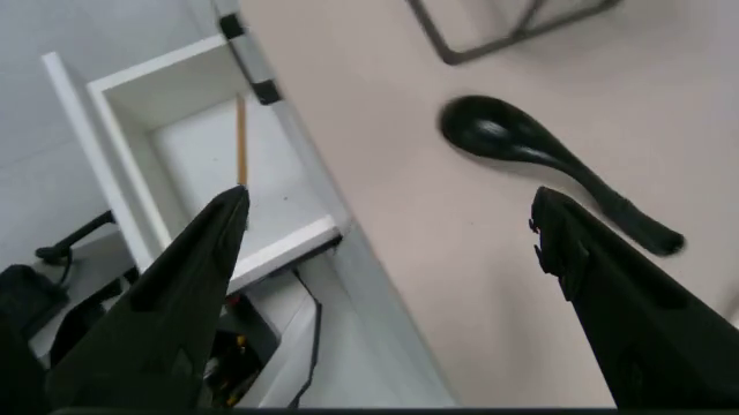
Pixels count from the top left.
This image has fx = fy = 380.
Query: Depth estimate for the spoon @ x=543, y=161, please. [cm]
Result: 21.3 centimetres from the camera.
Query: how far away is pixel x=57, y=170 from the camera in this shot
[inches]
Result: Around 39.7 inches.
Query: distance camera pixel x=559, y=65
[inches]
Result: About 10.1 inches.
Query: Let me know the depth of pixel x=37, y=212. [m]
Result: Around 0.996 metres.
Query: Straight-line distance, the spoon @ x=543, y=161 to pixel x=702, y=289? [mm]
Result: Just about 137 millimetres.
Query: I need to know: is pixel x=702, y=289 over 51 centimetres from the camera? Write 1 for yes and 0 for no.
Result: 0
